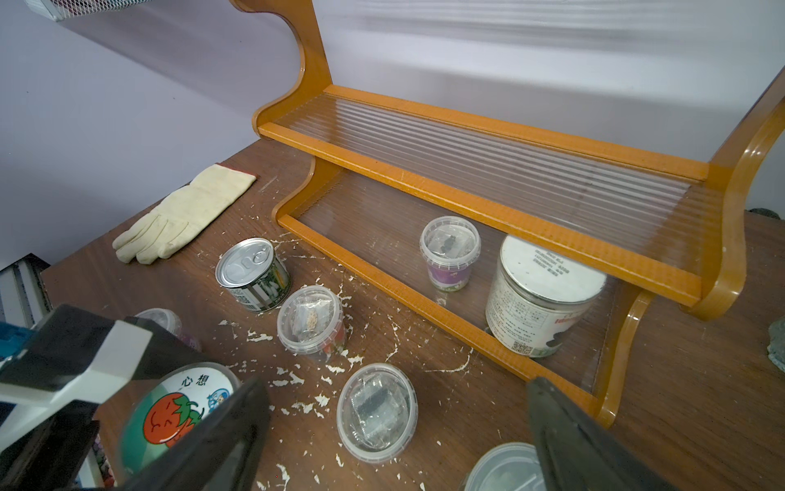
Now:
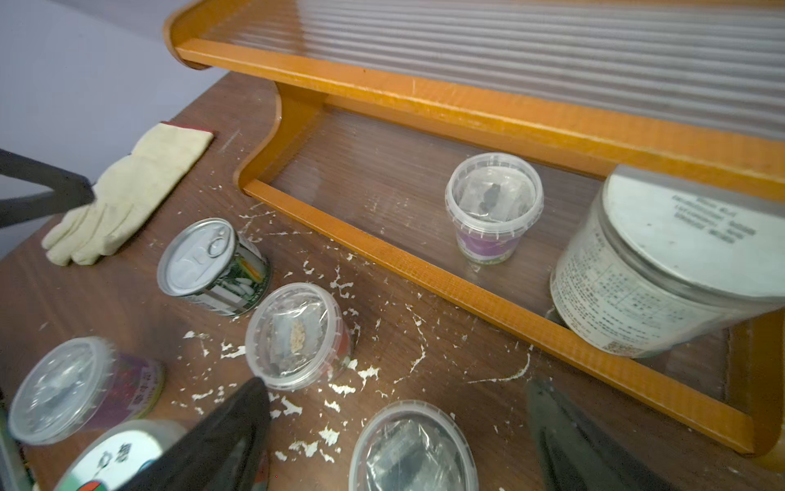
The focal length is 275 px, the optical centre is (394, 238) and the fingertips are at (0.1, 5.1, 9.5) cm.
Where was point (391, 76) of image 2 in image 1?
[391, 167]
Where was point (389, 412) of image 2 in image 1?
[367, 367]
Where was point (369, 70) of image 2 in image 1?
[378, 162]
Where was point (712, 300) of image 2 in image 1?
[545, 304]
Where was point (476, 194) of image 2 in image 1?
[440, 241]
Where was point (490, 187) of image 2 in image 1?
[449, 237]
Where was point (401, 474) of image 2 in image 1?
[370, 404]
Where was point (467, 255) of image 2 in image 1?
[434, 283]
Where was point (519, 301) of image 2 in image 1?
[466, 318]
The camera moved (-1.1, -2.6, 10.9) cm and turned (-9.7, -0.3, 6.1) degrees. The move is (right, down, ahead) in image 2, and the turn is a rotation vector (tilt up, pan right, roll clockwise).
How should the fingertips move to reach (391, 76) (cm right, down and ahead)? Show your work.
Same point in image 1: (391, 167)
Lens distortion: small
With the camera's turn undone = (391, 167) rotated by (9.7, 0.3, -6.1) degrees = (382, 115)
Disparity in y = 115 - 76 = 39 px
Pixels from centre = 115 - 238 = -123 px
Depth = (focal length × move down - pixels from centre × move ahead) / disparity = (275 × (-2.6) - (-123) × 10.9) / 39 = (-715 - (-1340.7)) / 39 = 625.7 / 39 = 16.0 cm
Right of the camera ≈ -0.2 cm
Down from the camera ≈ -8.8 cm
Offset = (right, down, depth) - fingertips = (-0.2, -8.8, 16.0) - (0.1, 5.1, 9.5) = (-0.3, -13.9, 6.5) cm
Is that point where the fingertips would close? no
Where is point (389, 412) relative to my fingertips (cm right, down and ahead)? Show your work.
Same point in image 1: (367, 367)
Lens distortion: small
With the camera's turn undone = (367, 367) rotated by (9.7, 0.3, -6.1) degrees = (381, 316)
Disparity in y = 316 - 412 = -96 px
Pixels from centre = 316 - 238 = 78 px
Depth = (focal length × move down - pixels from centre × move ahead) / disparity = (275 × (-2.6) - 78 × 10.9) / (-96) = (-715 - 850.2) / (-96) = -1565.2 / (-96) = 16.3 cm
Right of the camera ≈ -0.3 cm
Down from the camera ≈ 9.7 cm
Offset = (right, down, depth) - fingertips = (-0.3, 9.7, 16.3) - (0.1, 5.1, 9.5) = (-0.4, 4.6, 6.8) cm
Is that point where the fingertips would close? no
